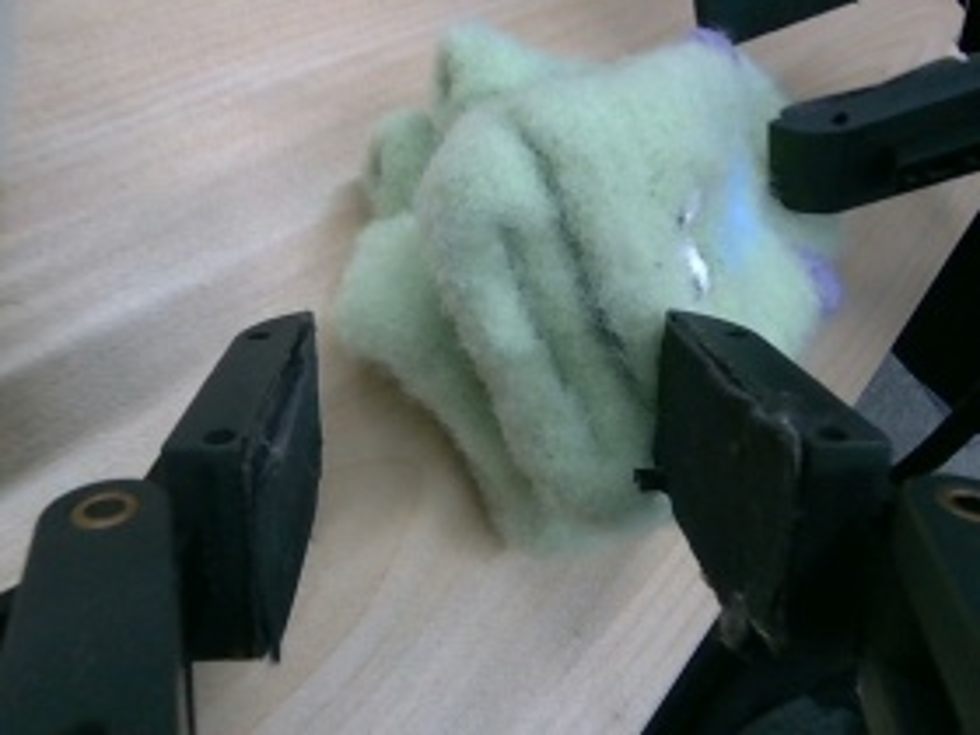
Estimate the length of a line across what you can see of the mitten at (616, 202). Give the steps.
Real size ~ 8.6 cm
Edges: (431, 415), (744, 57)
Size in the image = sqrt((744 - 431)**2 + (415 - 57)**2) = 476 px
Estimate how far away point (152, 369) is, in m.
0.12
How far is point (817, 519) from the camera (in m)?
0.07
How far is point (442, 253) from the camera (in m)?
0.11
